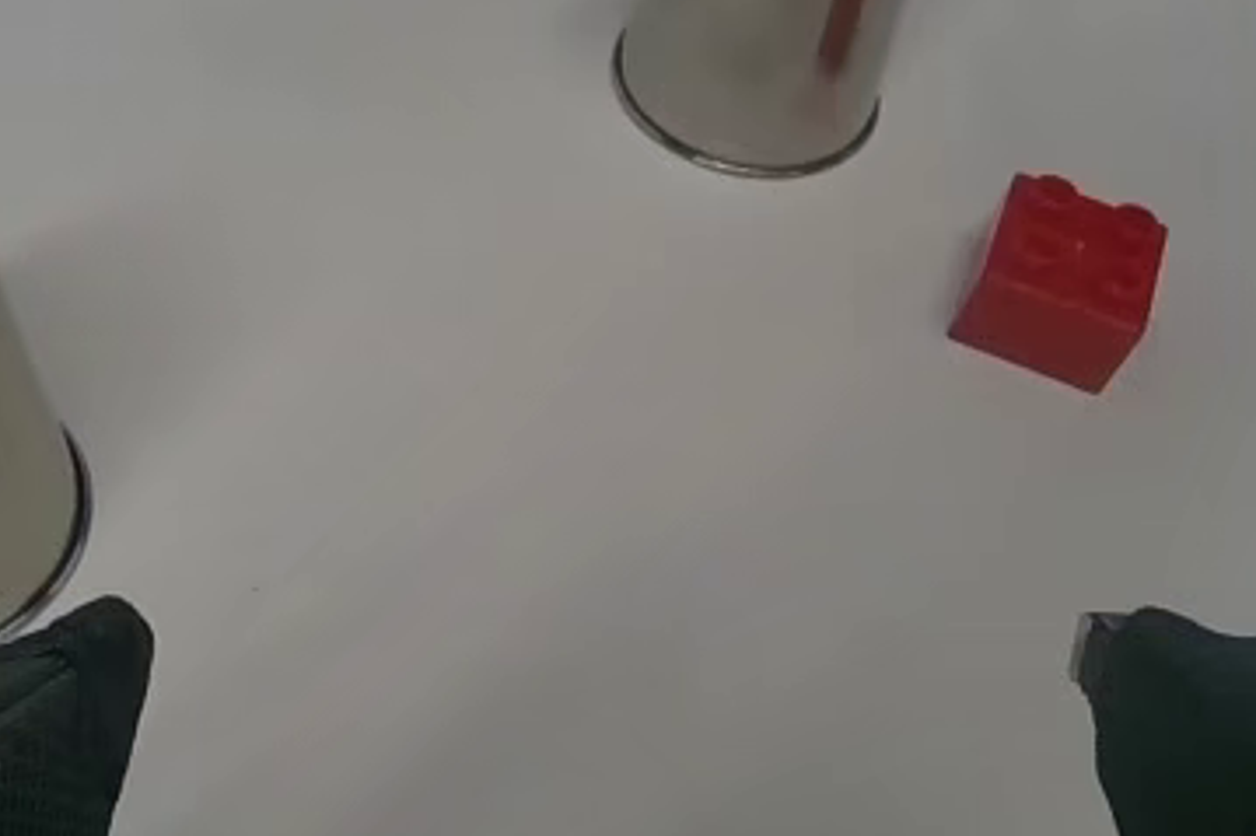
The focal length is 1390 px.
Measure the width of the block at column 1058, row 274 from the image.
3.2 centimeters
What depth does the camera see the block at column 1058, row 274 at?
25.8 centimeters
